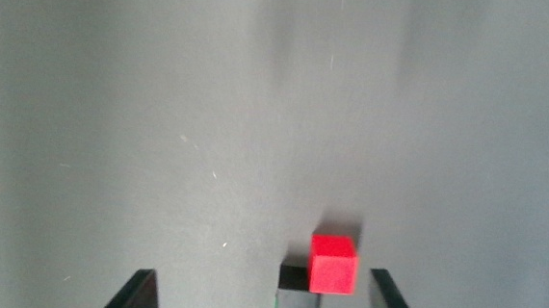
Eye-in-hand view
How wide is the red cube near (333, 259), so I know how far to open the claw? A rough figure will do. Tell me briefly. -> About 4 cm.
